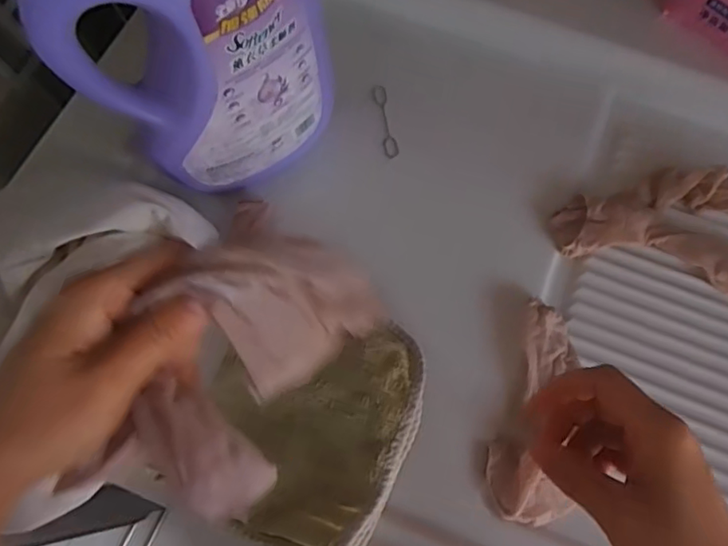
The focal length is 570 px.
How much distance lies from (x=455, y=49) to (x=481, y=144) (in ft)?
0.34

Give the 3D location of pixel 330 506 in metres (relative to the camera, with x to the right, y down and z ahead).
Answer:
(-0.021, 0.160, 0.408)

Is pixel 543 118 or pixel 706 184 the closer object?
pixel 706 184

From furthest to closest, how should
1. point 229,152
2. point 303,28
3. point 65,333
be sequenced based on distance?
point 229,152 > point 303,28 > point 65,333

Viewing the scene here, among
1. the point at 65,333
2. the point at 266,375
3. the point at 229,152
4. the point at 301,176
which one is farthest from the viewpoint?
the point at 301,176

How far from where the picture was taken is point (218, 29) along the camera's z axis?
1.173 feet

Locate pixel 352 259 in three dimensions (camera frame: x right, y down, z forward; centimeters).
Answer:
(-0.9, -1.3, 52.2)

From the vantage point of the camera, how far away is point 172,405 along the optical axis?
9.54 inches

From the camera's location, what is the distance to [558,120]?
53.6 cm

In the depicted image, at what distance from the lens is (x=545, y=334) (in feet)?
1.46

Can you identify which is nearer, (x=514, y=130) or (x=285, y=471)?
(x=285, y=471)

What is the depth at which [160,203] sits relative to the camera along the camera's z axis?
414 millimetres

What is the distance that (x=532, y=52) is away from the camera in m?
0.56

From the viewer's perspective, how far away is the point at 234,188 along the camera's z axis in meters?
0.51

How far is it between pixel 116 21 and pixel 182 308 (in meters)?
0.42

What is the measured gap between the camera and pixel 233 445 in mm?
242

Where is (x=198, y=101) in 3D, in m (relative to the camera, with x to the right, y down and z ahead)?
(-0.114, -0.120, 0.408)

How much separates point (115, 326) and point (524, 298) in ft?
1.02

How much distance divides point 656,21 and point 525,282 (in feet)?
0.96

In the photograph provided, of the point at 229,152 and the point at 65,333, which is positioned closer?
the point at 65,333

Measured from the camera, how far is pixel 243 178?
498 millimetres

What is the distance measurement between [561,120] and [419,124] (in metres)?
0.14

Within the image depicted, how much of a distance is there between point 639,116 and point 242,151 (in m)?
0.38
